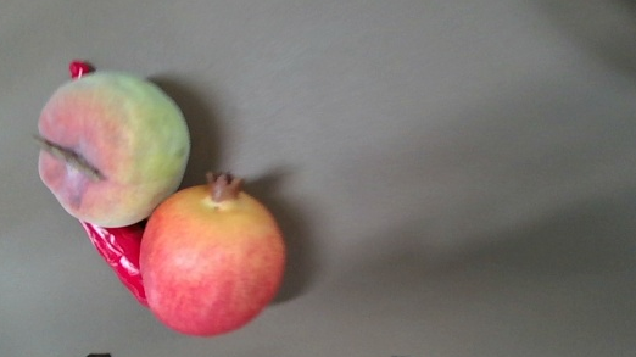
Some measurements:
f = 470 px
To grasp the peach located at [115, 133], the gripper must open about 2.8in.
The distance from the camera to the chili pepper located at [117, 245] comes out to 10.3in.
